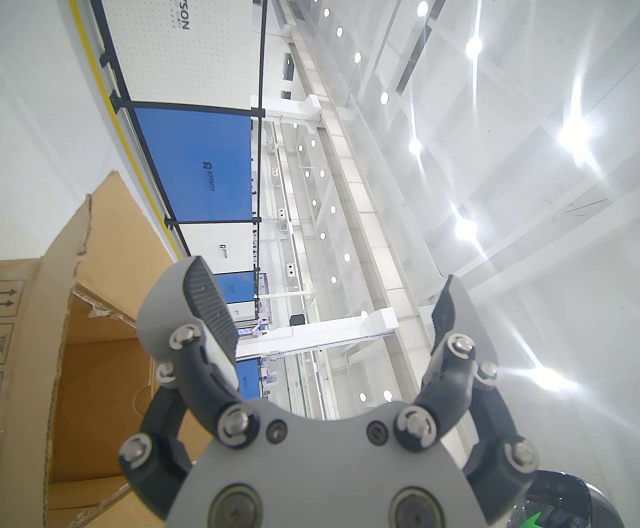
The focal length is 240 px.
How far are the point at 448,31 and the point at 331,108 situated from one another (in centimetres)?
389.5

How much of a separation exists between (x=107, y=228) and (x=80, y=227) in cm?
15.1

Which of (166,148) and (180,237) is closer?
(166,148)

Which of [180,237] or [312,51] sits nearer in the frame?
[180,237]

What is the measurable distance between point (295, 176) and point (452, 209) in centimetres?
573.9

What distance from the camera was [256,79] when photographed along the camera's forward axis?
185.4cm

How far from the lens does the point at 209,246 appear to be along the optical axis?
3384 mm

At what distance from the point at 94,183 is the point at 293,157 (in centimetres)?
786.8

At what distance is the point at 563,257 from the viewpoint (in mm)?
2954

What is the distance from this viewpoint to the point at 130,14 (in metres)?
1.330

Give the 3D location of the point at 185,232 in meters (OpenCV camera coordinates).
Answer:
(-1.817, -0.404, 3.016)

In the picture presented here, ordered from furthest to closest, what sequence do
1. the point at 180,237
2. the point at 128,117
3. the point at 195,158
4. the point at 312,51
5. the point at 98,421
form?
the point at 312,51 > the point at 180,237 > the point at 195,158 > the point at 128,117 > the point at 98,421

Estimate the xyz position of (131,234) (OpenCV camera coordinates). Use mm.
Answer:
(-264, -40, 310)

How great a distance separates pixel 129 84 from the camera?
1647 millimetres

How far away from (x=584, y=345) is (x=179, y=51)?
5.144m

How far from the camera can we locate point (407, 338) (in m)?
4.741

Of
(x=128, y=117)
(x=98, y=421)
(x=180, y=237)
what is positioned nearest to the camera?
(x=98, y=421)

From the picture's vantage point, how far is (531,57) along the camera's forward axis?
287.9 cm

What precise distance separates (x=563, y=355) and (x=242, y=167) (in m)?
4.662

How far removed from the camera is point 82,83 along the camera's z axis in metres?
1.317

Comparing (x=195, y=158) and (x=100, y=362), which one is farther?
(x=195, y=158)

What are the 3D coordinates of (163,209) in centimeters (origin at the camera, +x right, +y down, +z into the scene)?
(-185.2, -61.5, 262.8)

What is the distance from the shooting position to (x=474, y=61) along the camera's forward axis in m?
3.555
